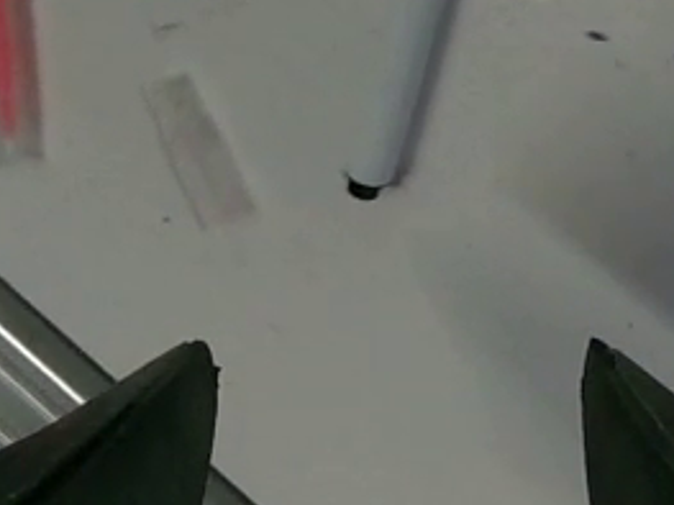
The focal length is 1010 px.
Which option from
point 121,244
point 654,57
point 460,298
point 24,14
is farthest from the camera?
point 121,244

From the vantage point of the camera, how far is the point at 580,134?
0.572 feet

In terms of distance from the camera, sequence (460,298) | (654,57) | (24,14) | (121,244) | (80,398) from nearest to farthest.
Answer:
(654,57), (460,298), (24,14), (121,244), (80,398)

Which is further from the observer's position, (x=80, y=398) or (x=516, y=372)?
(x=80, y=398)

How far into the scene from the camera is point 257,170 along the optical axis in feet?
0.717

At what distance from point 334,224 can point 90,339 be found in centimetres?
9.9

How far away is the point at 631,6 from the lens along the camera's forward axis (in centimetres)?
15.8

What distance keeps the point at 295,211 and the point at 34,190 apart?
80 millimetres

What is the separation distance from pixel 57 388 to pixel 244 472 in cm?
6.3

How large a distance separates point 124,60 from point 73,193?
0.046 m

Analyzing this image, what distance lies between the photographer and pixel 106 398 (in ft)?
0.404

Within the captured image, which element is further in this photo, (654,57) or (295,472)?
(295,472)

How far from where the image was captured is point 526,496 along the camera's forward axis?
0.226 m

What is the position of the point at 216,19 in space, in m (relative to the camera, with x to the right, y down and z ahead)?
(-0.024, -0.047, 0.204)

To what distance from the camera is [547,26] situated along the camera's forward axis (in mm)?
168

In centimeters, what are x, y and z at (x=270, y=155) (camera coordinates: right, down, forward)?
(-1.4, -2.1, 21.4)

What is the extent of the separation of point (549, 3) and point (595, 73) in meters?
0.014

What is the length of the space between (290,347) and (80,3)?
3.54 inches

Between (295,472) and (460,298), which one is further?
(295,472)

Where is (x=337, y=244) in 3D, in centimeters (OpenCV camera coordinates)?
(0.0, -0.2, 21.7)

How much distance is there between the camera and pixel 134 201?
0.244m

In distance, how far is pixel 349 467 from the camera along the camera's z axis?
25.2 centimetres

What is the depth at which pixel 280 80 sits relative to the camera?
0.668 feet
